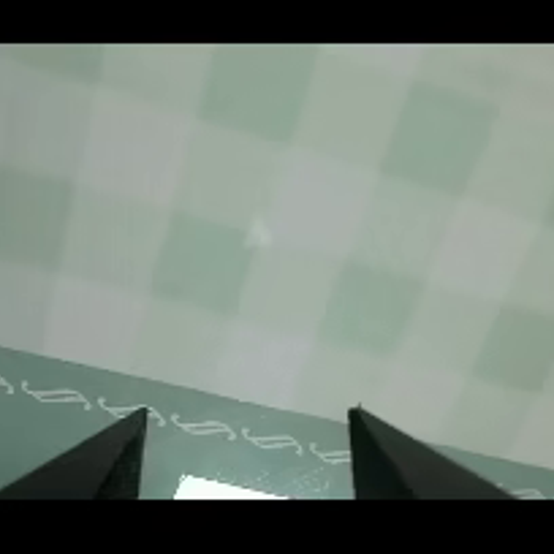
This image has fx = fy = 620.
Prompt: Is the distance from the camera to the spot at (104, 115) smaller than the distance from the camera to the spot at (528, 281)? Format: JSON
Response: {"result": true}

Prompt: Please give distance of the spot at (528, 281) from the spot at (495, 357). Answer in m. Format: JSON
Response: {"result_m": 0.040}

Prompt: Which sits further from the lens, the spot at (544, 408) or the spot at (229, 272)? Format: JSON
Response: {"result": "spot at (544, 408)"}

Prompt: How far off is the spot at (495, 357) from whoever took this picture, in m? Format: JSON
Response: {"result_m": 0.309}

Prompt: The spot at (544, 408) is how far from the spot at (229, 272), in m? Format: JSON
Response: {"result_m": 0.178}

